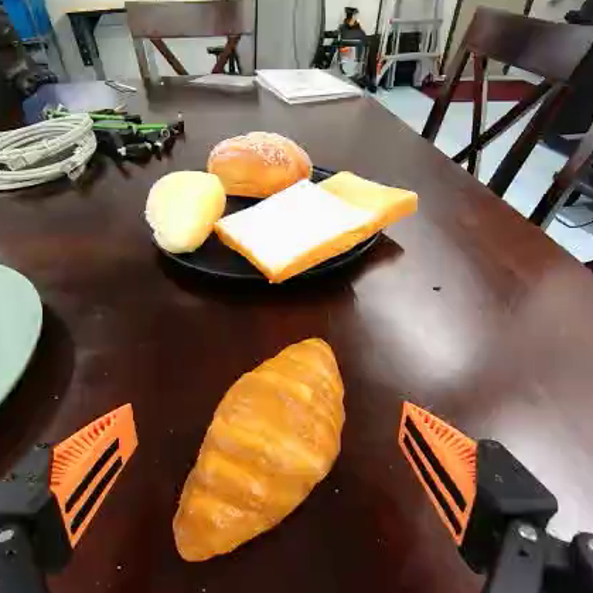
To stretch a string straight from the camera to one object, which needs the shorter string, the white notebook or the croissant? the croissant
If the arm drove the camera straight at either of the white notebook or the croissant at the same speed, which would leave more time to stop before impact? the white notebook
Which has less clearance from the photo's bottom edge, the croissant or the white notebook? the croissant
